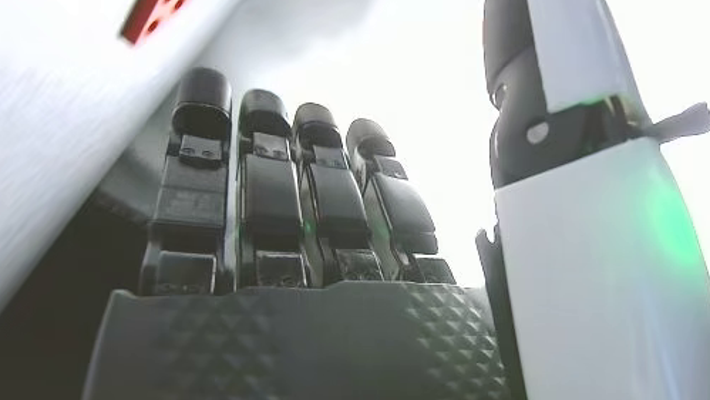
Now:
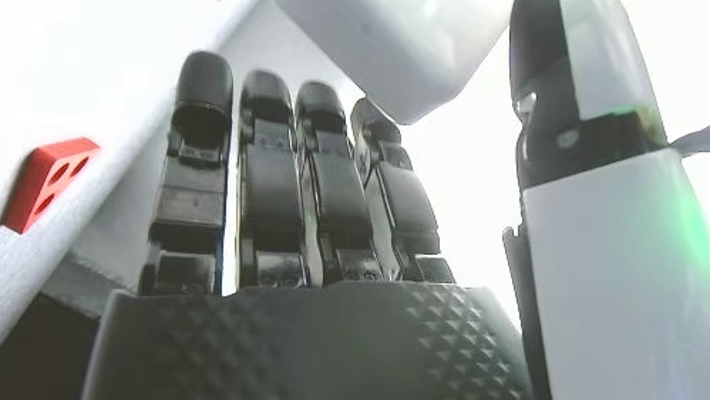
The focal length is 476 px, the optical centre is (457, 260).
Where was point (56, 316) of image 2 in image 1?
[103, 222]
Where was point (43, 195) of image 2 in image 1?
[149, 20]
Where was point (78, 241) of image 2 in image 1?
[132, 144]
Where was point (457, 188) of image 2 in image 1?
[470, 117]
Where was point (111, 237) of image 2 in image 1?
[161, 142]
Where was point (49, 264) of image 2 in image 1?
[107, 156]
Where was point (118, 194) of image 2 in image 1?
[170, 102]
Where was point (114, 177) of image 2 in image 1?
[172, 78]
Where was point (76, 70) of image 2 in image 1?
out of view
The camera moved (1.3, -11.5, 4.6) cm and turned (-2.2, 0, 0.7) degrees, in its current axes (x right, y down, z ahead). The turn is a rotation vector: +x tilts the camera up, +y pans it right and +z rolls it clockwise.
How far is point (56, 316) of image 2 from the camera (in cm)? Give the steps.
Same point in image 1: (103, 222)
Lens distortion: too large to triangulate
Depth ≈ 47.5 cm
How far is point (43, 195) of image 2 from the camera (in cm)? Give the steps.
Same point in image 1: (149, 20)
Lens distortion: too large to triangulate
Depth ≈ 21.1 cm
